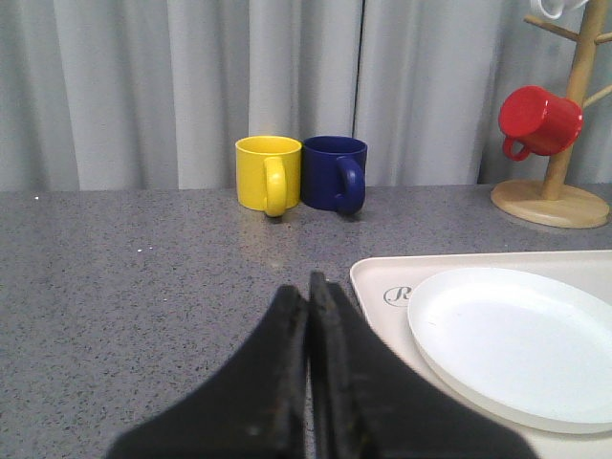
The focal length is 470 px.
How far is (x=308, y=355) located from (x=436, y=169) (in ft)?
2.130

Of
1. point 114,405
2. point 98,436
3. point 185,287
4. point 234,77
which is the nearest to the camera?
point 98,436

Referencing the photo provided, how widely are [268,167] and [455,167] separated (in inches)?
12.17

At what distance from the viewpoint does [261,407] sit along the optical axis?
0.066 metres

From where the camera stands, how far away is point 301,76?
66.4cm

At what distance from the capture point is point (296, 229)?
573 mm

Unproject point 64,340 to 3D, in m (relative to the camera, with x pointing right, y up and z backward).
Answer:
(-0.195, -0.107, -0.380)

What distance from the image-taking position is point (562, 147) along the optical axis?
0.573 m

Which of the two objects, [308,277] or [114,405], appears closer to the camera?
[114,405]

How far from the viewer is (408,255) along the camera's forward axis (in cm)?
52.3

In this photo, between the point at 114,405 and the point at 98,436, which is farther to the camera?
the point at 114,405

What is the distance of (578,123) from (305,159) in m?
0.332

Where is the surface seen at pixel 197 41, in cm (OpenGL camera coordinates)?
(-14.2, 21.6, -61.3)

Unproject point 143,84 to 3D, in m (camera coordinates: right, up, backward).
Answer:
(-0.227, 0.172, -0.657)

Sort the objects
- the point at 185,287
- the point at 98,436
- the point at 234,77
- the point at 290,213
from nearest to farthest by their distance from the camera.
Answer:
the point at 98,436 < the point at 185,287 < the point at 290,213 < the point at 234,77

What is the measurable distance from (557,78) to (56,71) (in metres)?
0.699

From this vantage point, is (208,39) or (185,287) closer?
(185,287)

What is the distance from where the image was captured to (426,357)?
36.3 centimetres

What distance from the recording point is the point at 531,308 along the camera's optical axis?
435 millimetres

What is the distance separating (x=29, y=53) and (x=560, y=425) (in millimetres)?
710

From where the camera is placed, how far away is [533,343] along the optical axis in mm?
389

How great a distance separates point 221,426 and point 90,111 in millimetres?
659

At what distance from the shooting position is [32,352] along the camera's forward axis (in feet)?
1.206
